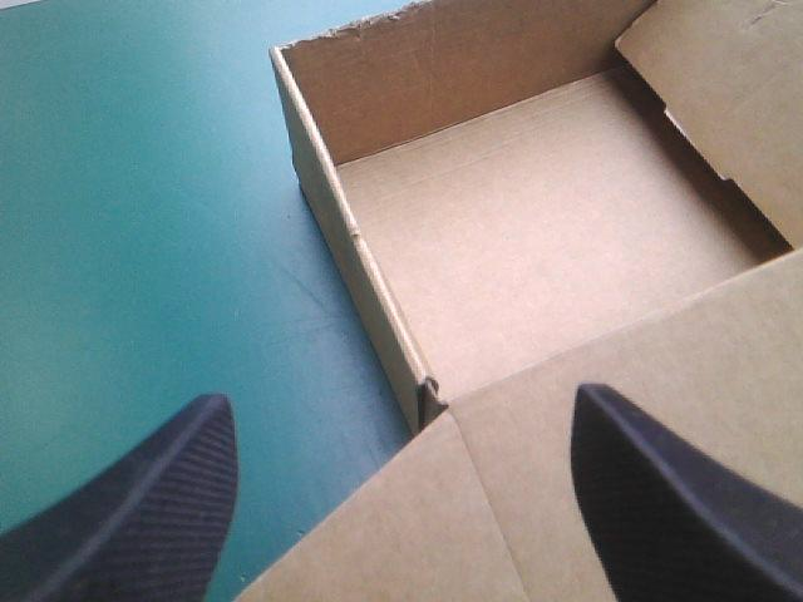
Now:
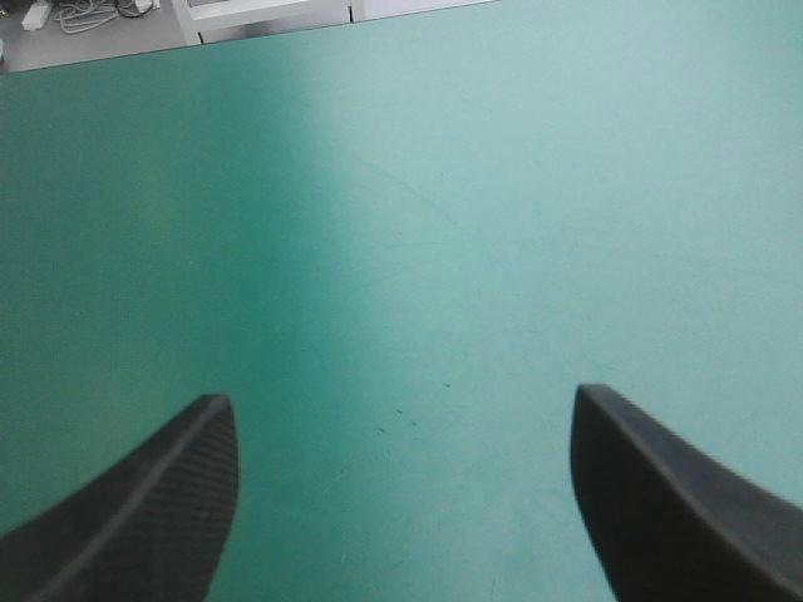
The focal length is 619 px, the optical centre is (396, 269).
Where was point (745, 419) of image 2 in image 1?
hidden
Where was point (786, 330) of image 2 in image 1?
hidden
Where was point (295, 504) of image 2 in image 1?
out of view
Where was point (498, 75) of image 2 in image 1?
hidden
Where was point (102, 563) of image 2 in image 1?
on the gripper
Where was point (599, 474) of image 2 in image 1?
on the gripper
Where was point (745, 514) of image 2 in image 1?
on the gripper
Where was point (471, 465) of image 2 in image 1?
out of view
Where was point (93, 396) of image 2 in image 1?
out of view
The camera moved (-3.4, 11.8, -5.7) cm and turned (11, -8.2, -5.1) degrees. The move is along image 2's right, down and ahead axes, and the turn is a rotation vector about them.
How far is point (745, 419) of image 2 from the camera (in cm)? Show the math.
Same point in image 1: hidden, so can't triangulate
Estimated depth ≈ 27.2 cm
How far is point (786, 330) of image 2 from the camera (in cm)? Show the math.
Same point in image 1: hidden, so can't triangulate
Estimated depth ≈ 30.0 cm
